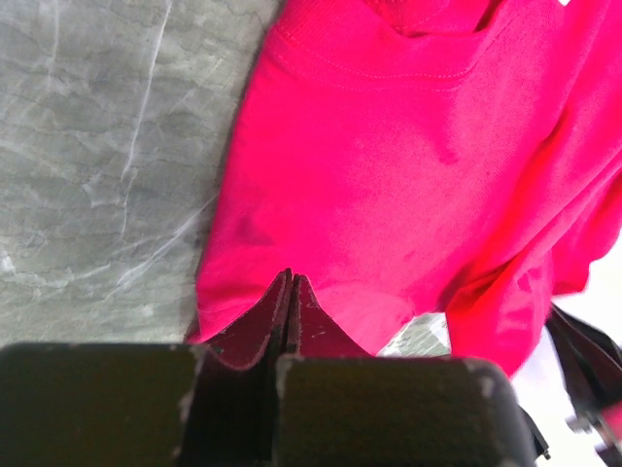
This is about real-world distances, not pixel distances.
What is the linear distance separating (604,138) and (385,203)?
5.83 inches

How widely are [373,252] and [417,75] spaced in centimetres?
10.9

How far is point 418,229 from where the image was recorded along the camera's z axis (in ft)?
0.794

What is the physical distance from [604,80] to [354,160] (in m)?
0.165

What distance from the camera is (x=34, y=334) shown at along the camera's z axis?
143mm

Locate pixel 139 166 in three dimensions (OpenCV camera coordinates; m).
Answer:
(-0.054, -0.022, 0.121)

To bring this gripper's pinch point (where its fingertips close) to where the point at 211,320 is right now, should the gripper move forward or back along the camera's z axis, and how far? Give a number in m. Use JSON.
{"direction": "forward", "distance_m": 0.032}

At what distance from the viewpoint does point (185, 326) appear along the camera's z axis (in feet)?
0.615

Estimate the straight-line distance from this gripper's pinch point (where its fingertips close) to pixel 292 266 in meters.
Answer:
0.047

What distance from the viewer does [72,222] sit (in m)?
0.121

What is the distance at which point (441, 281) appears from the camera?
314 mm

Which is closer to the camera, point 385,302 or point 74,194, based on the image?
point 74,194

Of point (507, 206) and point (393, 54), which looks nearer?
point (393, 54)

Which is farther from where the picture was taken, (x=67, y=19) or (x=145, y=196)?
(x=145, y=196)

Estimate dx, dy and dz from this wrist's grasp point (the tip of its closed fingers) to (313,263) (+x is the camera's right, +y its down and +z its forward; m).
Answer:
(0.008, -0.003, 0.057)

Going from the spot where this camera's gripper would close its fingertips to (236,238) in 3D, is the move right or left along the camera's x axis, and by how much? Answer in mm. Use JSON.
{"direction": "left", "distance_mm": 25}

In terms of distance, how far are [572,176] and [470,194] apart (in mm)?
66

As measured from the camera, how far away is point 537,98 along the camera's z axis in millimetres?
210

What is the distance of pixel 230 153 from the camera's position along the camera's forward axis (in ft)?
0.444

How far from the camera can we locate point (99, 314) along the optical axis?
153 millimetres

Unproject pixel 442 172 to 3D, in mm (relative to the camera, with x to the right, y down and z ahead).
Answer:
(75, -36, 214)

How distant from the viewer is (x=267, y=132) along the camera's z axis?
0.448 feet

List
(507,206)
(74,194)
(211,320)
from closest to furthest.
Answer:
(74,194) → (211,320) → (507,206)

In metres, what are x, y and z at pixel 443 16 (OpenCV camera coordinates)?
(0.049, -0.081, 0.138)

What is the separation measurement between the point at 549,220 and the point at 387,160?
0.511 feet

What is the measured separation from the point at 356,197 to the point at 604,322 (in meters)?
0.729

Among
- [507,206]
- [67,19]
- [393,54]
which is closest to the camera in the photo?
[67,19]
